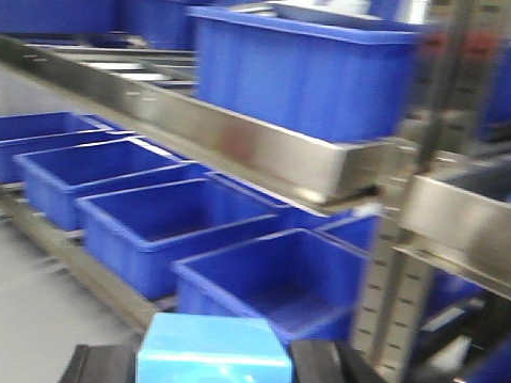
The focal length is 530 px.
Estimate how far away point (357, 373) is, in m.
0.101
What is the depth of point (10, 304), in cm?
192.8
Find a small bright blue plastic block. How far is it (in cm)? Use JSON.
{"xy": [192, 354], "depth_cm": 10.9}
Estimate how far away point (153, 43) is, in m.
1.699
